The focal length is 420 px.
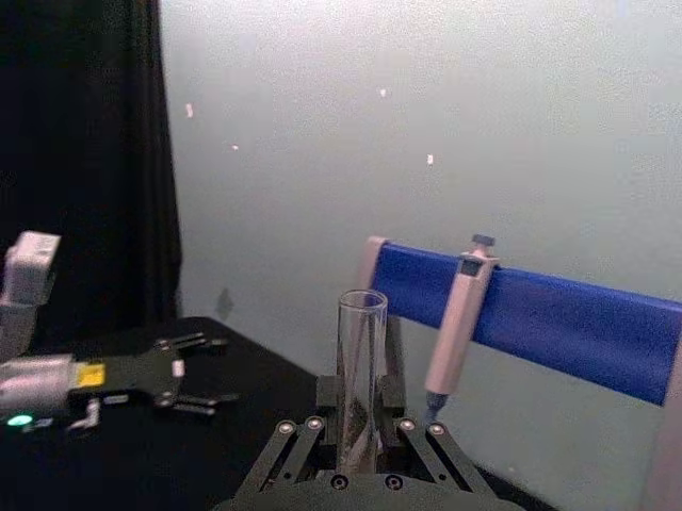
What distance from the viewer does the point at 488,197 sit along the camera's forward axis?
18.28 inches

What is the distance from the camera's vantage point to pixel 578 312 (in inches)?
12.11

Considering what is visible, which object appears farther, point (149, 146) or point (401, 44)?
point (149, 146)

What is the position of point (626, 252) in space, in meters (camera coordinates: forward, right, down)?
(0.378, 0.261, -0.003)

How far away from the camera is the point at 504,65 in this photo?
0.43 metres

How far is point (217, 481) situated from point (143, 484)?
0.254ft

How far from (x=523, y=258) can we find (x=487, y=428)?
21.2cm

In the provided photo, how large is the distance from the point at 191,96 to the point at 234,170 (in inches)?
8.90

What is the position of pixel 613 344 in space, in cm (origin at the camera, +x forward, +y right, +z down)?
(28.9, 19.1, 6.2)

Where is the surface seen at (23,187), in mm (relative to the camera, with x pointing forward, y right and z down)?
(820, -621, -134)

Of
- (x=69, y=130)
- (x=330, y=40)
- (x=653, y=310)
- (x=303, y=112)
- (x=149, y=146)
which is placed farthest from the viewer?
(x=149, y=146)

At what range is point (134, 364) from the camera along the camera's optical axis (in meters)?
0.41

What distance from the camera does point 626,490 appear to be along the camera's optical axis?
0.40 m

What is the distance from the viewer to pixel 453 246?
504mm

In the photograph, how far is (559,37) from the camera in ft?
1.29

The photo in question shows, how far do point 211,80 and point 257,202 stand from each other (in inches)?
11.08

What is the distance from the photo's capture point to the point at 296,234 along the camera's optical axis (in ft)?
2.33

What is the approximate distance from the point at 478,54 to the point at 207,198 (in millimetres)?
636

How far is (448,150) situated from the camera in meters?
0.49

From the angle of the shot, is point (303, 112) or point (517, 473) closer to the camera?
point (517, 473)

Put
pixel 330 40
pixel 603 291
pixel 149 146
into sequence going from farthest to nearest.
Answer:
pixel 149 146 > pixel 330 40 > pixel 603 291

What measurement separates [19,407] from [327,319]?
1.364 ft

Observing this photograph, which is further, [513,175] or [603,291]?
[513,175]
